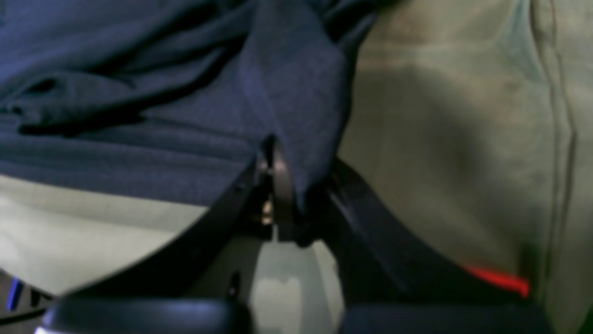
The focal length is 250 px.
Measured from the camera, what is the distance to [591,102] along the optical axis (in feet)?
0.458

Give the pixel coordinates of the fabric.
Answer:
(185, 116)
